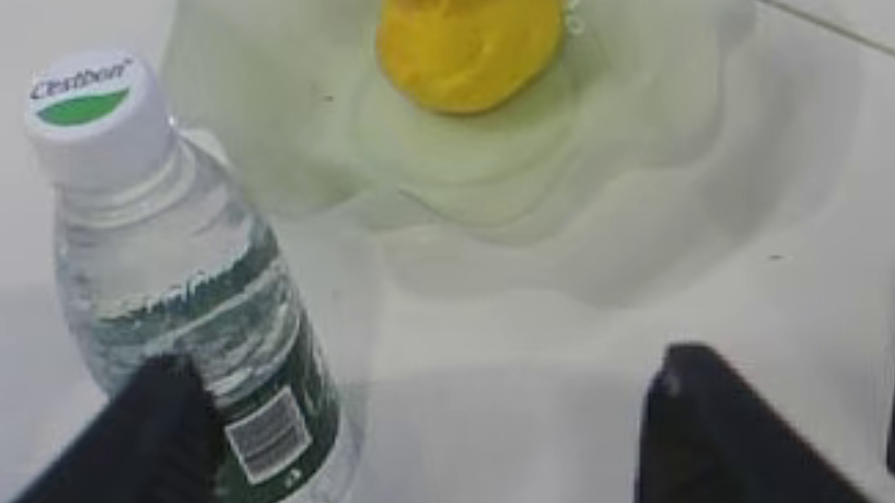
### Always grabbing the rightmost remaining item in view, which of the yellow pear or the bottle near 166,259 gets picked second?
the bottle

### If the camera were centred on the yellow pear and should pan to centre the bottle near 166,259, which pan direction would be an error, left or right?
right

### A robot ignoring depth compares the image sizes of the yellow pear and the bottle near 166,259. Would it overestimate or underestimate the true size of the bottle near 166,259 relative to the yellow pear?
overestimate

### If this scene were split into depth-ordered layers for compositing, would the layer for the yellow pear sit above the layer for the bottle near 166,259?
no

